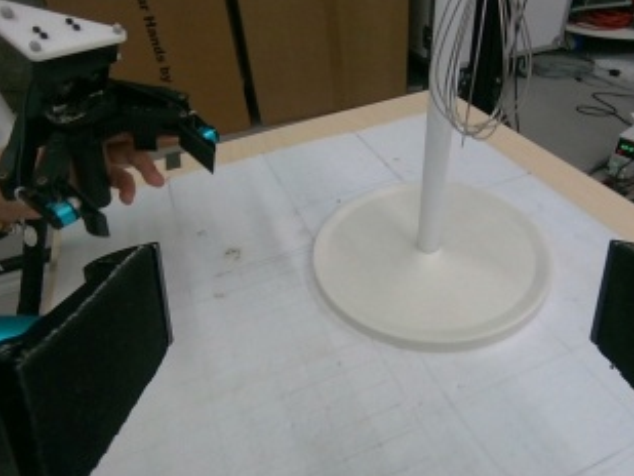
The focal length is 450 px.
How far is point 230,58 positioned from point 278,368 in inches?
69.79

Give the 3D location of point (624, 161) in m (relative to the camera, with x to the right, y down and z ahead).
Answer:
(1.019, -0.255, 1.433)

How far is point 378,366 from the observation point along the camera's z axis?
1.064 feet

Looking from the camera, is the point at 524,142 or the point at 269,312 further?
the point at 524,142

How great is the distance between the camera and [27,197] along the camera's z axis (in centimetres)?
28.8

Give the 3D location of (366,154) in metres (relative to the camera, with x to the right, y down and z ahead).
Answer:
(0.062, -0.104, 0.558)

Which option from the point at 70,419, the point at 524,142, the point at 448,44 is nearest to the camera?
the point at 70,419

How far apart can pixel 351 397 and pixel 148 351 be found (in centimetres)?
24.6

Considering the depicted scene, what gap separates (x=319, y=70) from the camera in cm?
196.6

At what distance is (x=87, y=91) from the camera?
328 mm

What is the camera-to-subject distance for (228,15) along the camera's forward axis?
5.802ft

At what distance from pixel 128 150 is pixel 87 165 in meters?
0.050

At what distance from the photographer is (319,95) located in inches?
80.23

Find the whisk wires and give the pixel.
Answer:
(477, 56)

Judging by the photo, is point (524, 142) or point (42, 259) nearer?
point (42, 259)

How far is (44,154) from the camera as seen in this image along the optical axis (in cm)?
30.8

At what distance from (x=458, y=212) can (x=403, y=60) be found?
1.809m

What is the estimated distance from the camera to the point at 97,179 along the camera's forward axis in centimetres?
35.6
